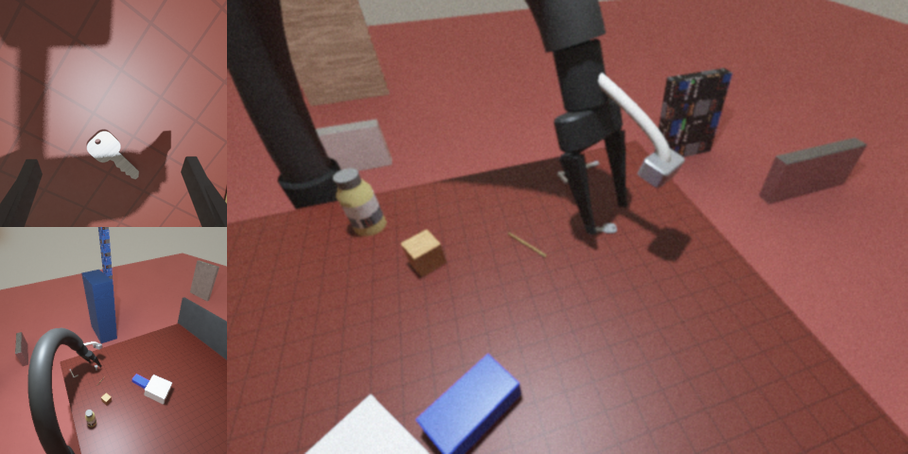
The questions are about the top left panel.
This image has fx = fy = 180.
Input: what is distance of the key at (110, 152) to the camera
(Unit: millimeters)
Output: 117 mm from the camera.
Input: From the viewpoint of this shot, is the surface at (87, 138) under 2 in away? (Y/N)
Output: N.
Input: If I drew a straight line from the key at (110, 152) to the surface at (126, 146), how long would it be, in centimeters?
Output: About 1.1 cm.
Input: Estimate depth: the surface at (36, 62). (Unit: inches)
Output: Roughly 3.9 in.
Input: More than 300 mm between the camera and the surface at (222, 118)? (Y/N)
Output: N.
